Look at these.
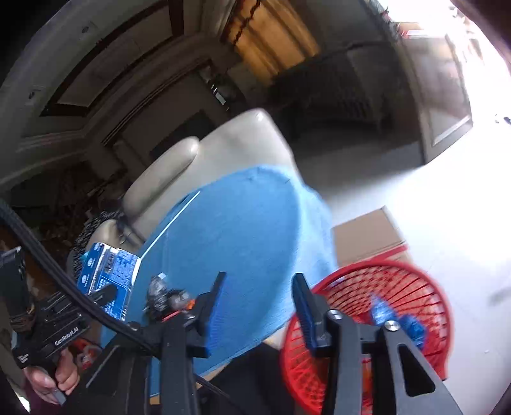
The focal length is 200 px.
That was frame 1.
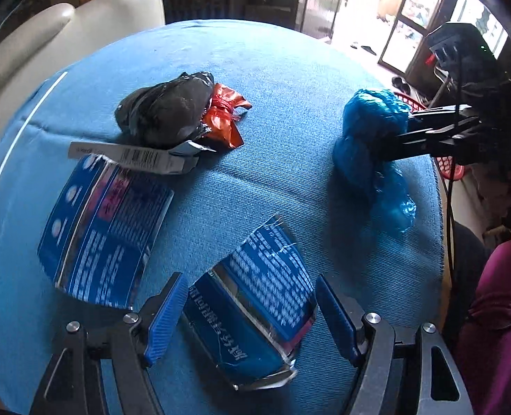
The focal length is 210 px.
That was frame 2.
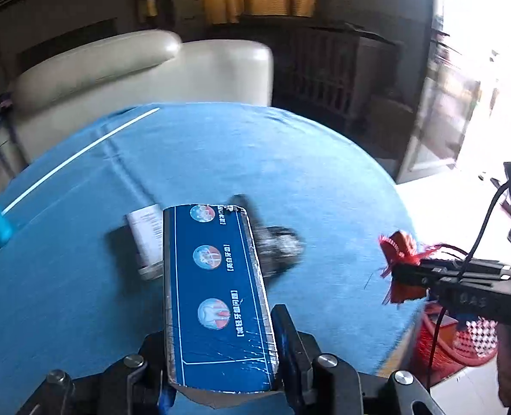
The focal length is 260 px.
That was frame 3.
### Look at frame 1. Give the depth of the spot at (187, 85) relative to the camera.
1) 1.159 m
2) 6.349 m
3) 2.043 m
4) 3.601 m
4

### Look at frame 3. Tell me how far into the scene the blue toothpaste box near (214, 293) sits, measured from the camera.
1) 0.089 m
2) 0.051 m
1

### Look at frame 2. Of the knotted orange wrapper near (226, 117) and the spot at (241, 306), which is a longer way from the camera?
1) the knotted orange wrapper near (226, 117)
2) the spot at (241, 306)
1

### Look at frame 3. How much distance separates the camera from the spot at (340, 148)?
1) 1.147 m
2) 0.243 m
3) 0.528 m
3

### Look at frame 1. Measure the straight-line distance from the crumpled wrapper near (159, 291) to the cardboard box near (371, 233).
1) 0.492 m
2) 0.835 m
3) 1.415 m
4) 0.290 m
1

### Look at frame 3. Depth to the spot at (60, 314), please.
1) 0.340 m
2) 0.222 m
2

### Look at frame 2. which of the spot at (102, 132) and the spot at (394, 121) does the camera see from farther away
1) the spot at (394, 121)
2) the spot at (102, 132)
2

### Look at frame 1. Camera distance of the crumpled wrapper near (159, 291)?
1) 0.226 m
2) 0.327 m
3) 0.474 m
2

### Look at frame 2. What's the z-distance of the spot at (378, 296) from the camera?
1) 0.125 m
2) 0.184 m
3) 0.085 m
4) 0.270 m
1

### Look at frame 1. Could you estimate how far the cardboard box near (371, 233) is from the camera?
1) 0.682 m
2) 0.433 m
2

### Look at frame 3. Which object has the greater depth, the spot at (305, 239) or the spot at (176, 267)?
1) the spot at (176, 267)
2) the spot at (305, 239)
2

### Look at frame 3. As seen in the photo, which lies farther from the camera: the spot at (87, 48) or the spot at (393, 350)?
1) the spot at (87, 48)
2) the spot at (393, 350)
1

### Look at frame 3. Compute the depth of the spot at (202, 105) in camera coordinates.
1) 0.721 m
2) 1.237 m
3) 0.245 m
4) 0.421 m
1

